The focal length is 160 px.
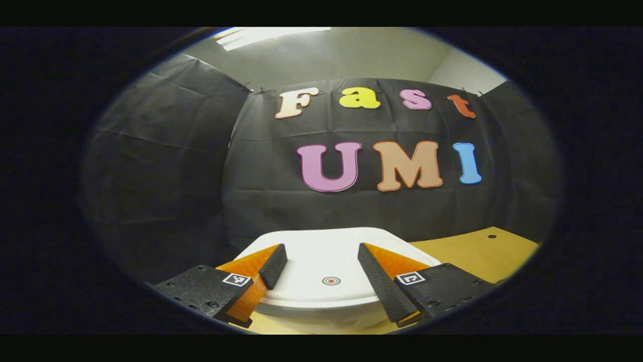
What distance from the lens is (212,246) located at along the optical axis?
0.68 metres

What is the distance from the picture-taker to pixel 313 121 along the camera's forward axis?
86.1 cm

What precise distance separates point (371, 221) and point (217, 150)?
97.9cm

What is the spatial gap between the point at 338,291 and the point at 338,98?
101.3 cm

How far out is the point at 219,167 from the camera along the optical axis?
2.670 ft

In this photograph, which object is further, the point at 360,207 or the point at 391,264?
the point at 360,207

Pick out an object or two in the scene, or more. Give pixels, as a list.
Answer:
- white desktop bin (326, 296)

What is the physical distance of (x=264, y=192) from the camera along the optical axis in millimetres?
822

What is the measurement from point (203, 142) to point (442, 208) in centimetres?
137.3

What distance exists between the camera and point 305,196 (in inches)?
31.54

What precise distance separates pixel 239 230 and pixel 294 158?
0.57 metres

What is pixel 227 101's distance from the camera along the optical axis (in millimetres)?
824

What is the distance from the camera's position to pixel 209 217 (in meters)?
0.71

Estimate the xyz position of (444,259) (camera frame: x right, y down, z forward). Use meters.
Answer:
(0.499, 0.352, 0.423)

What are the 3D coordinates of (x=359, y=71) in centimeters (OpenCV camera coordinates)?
(29.6, -99.0, 91.7)

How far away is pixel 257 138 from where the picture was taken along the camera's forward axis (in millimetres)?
888

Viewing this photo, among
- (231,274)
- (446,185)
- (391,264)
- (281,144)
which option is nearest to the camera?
(231,274)

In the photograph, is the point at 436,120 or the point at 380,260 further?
the point at 436,120
